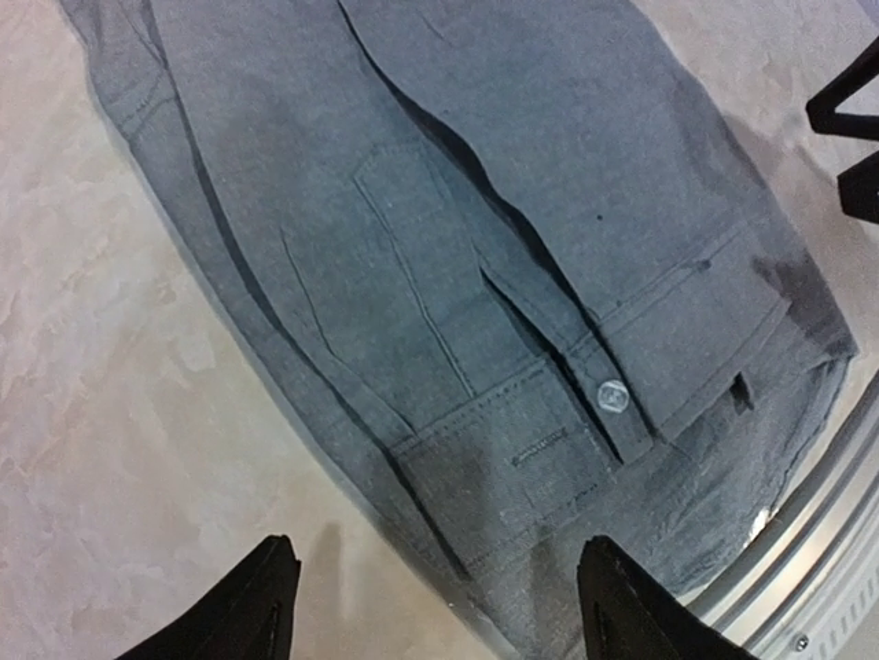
Measuring the button located at 614,398's sideways offset from the gripper along the camera's right-to-left axis, is it positive or negative?
negative
Pulling the button located at 614,398 toward the side edge of the photo it's closest to: left or right?
right
